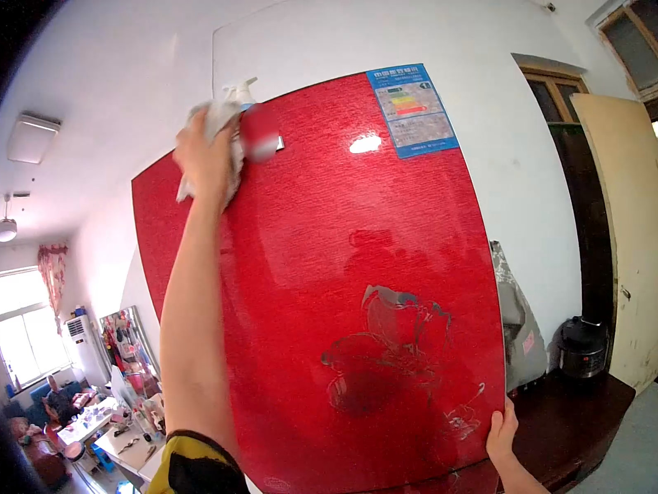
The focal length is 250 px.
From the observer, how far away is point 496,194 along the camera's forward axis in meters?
1.516

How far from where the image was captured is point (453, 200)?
323 mm

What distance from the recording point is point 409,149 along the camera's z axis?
0.328 metres

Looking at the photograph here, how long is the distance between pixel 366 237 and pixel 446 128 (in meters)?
0.206

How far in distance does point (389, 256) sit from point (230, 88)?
543 millimetres

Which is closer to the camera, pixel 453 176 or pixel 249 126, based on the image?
pixel 453 176

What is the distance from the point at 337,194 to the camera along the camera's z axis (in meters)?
0.346

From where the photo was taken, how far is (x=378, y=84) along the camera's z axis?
0.328 meters

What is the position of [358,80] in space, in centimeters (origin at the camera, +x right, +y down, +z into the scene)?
(3.8, -26.3, 33.6)

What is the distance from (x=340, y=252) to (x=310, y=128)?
189mm

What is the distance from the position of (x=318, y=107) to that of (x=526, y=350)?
533mm

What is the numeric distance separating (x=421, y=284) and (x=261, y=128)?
1.108ft

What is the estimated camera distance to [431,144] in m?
0.319

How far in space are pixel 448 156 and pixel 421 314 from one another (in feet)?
0.767

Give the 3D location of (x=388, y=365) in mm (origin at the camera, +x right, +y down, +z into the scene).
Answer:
(85, 176, 341)

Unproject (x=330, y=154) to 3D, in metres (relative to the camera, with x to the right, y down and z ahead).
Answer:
(0.001, -0.132, 0.346)

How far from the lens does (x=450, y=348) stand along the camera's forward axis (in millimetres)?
327

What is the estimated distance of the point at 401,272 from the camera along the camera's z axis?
1.100 ft

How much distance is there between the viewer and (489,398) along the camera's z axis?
317 mm
